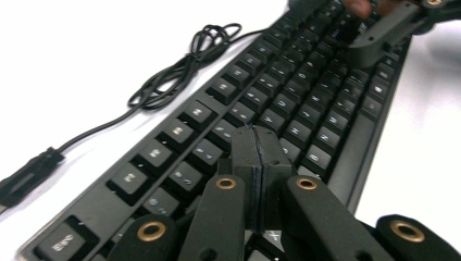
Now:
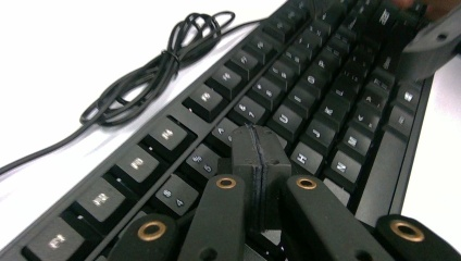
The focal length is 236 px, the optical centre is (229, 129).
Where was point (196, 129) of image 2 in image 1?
[216, 110]
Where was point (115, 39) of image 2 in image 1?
[147, 45]
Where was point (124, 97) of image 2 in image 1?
[159, 88]
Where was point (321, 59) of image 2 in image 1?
[310, 60]
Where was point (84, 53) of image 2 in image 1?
[124, 56]
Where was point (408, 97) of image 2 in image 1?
[378, 89]
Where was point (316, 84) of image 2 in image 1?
[306, 79]
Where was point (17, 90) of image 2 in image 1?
[78, 84]
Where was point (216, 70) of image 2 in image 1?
[229, 68]
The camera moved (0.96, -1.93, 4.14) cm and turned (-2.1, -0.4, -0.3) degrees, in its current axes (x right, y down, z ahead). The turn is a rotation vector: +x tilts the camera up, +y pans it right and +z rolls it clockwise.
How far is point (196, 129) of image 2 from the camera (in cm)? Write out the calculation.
Match in image 1: (216, 110)
Lens distortion: small
With the camera's turn undone = (216, 110) rotated by (2.1, 0.4, 0.3) degrees = (218, 101)
Disparity in y = 101 − 129 = -28 px
Pixels from centre = 101 − 129 = -28 px
Depth = (focal length × move down − pixels from centre × move ahead) / disparity = (236 × (-1.93) − (-28) × 4.14) / (-28) = (-455.48 − (-115.92)) / (-28) = -339.56 / (-28) = 12.1 cm
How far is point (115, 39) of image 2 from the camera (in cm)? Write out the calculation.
Match in image 1: (147, 45)
Lens distortion: small
With the camera's turn undone = (147, 45) rotated by (2.1, 0.4, 0.3) degrees = (148, 35)
Disparity in x = 148 − 115 = 33 px
Pixels from centre = 148 − 229 = -81 px
Depth = (focal length × move right − pixels from centre × move ahead) / disparity = (236 × 0.96 − (-81) × 4.14) / 33 = (226.56 − (-335.34)) / 33 = 561.9 / 33 = 17.0 cm
